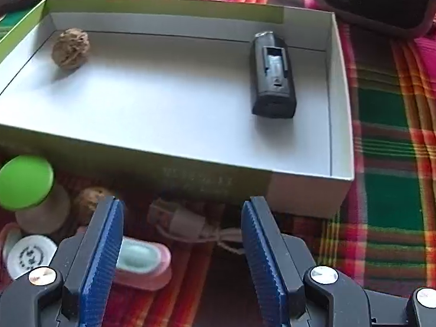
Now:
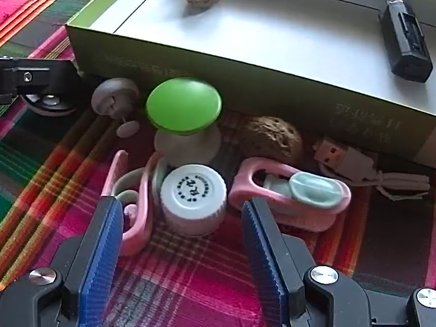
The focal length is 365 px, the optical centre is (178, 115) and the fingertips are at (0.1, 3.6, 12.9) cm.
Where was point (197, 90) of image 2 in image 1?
[34, 170]
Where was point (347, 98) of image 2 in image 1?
[171, 162]
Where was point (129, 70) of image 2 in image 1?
out of view
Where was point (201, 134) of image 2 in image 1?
[46, 206]
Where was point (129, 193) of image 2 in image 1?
out of view
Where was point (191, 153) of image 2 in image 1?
[41, 221]
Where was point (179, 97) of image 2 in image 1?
[17, 178]
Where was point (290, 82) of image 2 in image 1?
[116, 153]
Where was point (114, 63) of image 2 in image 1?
out of view
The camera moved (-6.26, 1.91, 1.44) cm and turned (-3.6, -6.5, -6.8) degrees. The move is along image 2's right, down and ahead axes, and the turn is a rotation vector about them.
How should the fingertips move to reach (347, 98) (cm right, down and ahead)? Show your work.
In image 1: (171, 162)
Lens distortion: too large to triangulate
Depth: about 15.0 cm
Right of the camera: about 7.5 cm
Down from the camera: about -0.8 cm
Offset = (right, down, depth) - fingertips = (7.5, -0.8, 15.0) - (0.1, 3.6, 12.9) = (7.4, -4.4, 2.1) cm
Between the fingers? no
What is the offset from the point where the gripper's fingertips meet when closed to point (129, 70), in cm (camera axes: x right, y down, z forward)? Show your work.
In image 1: out of view, so can't triangulate
Depth: about 20.1 cm
Right of the camera = (x - centre x) * depth / focal length = (129 - 178) * 20.1 / 365 = -2.7 cm
Down from the camera = (y - centre y) * depth / focal length = (70 - 115) * 20.1 / 365 = -2.5 cm
Offset = (right, down, depth) - fingertips = (-2.7, -2.5, 20.1) - (0.1, 3.6, 12.9) = (-2.8, -6.1, 7.2) cm
Between the fingers? no
